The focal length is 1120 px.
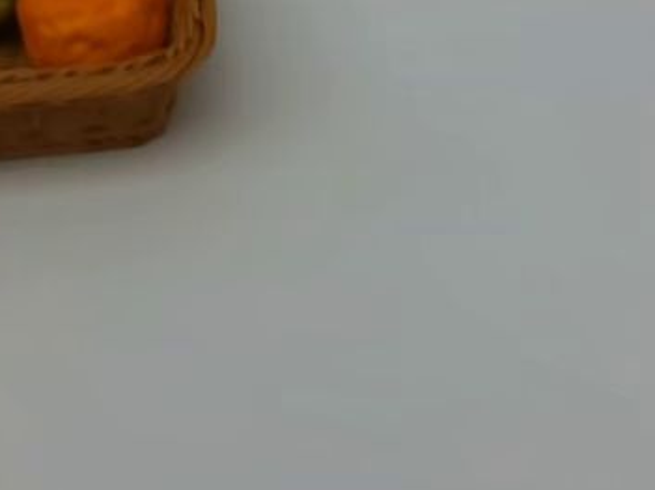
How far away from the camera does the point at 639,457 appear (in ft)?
1.389

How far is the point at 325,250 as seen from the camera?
0.494 metres

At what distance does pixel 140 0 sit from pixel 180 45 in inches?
1.82

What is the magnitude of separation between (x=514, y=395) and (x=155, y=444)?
0.457 feet

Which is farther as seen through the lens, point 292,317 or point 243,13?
point 243,13

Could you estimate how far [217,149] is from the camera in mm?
537

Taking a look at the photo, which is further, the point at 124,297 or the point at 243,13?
the point at 243,13

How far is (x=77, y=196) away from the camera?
0.519 metres

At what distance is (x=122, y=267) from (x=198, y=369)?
0.067 meters

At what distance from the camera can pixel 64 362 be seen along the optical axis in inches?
17.98

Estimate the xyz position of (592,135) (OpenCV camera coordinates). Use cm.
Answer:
(12.5, -5.2, 53.7)

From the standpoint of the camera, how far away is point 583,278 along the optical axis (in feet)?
1.573

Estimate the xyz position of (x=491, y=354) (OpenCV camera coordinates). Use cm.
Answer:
(6.5, 4.4, 45.4)

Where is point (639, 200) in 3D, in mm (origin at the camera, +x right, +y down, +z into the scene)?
(138, -20, 508)

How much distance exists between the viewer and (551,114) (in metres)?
0.547

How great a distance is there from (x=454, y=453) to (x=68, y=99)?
8.52 inches

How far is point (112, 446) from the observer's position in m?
0.430

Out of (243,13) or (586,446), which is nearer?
(586,446)

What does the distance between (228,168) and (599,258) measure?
6.81 inches

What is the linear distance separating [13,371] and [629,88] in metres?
0.321

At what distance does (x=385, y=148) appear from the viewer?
535 mm
